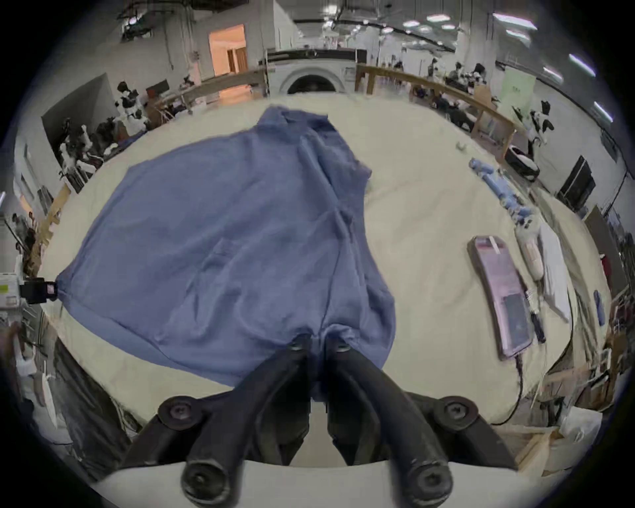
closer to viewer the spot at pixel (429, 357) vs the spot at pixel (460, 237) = the spot at pixel (429, 357)
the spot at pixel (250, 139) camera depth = 0.313 m
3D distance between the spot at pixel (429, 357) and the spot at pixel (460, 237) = 0.167 m
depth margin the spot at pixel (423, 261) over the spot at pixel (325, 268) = 0.035 m
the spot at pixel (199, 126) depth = 0.499 m
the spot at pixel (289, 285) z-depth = 0.151 m
